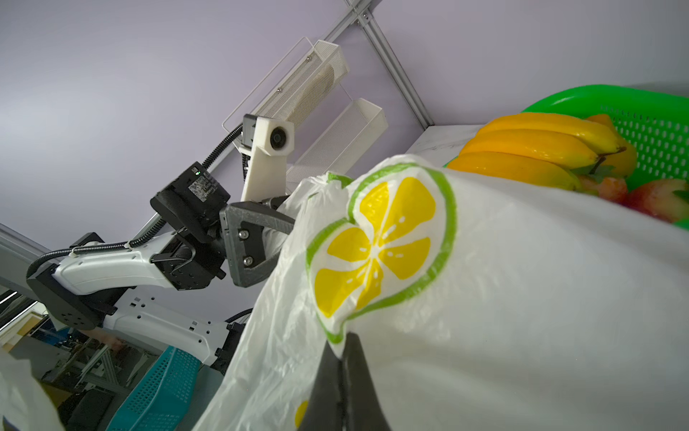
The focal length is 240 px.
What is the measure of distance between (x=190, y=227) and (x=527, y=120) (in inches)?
15.84

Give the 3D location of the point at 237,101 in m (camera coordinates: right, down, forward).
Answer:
(-0.277, -0.268, 0.647)

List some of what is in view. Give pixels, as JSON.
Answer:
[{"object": "plastic bag", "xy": [522, 298]}]

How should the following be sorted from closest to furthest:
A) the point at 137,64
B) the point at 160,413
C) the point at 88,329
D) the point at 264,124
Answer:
the point at 264,124, the point at 88,329, the point at 137,64, the point at 160,413

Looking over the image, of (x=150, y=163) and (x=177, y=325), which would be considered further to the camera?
(x=150, y=163)

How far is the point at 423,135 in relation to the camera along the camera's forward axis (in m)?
0.790

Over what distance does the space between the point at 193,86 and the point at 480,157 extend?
2.196 ft

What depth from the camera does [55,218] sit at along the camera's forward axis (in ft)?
1.944

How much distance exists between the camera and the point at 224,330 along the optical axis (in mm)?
475

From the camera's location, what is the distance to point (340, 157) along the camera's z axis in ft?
2.051

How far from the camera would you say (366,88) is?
2.436 feet

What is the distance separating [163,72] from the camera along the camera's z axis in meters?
0.587

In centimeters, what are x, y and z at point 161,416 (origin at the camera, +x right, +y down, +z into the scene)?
(-46.1, 50.2, 62.2)

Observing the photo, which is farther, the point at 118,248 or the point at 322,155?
the point at 322,155

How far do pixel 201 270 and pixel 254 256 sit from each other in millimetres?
137

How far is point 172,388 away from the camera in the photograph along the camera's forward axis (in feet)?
2.105

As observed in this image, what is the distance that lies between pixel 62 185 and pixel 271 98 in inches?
21.21

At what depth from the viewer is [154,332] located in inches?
16.53
